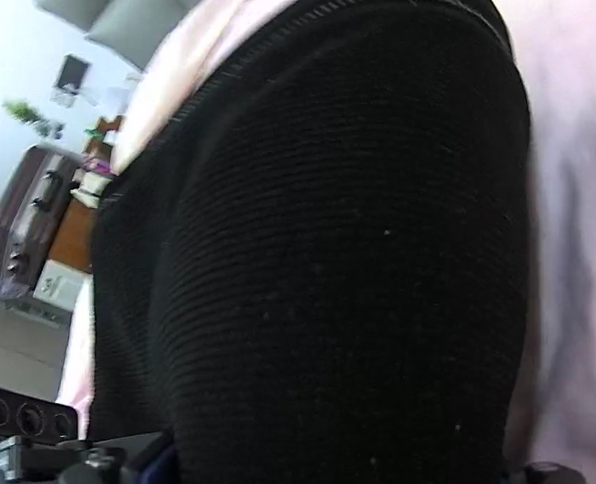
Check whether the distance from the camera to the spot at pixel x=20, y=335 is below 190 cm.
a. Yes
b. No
b. No

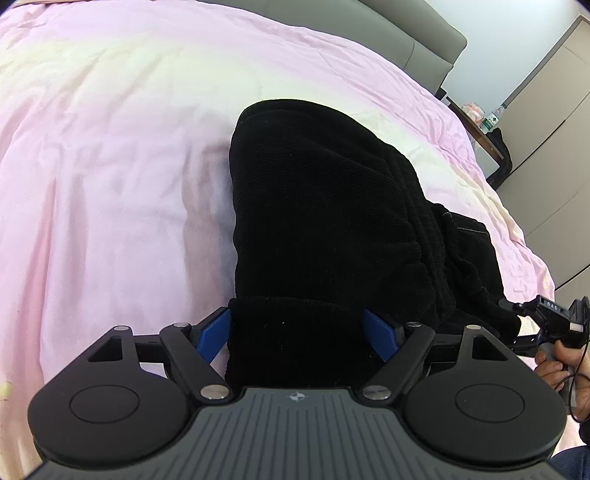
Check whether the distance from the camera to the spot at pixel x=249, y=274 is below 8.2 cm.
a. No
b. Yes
a. No

